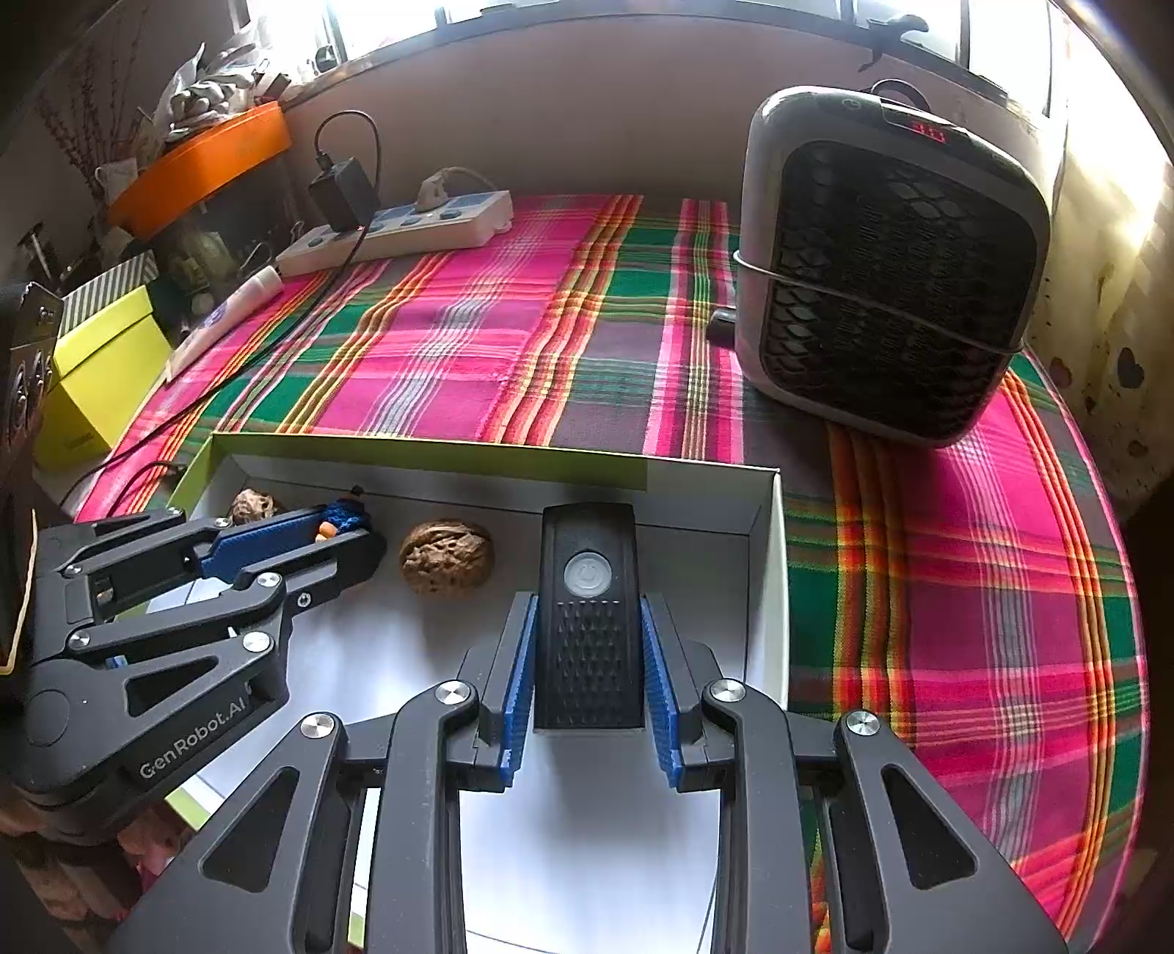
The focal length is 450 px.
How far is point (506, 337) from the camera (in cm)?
22.6
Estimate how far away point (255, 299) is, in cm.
31.2
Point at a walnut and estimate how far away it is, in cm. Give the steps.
Position in the image: (446, 558)
Endpoints: (446, 519), (446, 595)
Size in the image = 595 - 519 = 76 px
Real size: about 2.3 cm
Depth = focal length * real size / size in the image = 450 * 2.3 / 76 = 13.6 cm
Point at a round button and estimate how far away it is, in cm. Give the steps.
Position in the image: (588, 571)
Endpoints: (563, 574), (611, 574)
Size in the image = 611 - 563 = 48 px
Real size: about 1.2 cm
Depth = focal length * real size / size in the image = 450 * 1.2 / 48 = 11.2 cm
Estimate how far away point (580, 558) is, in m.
0.120
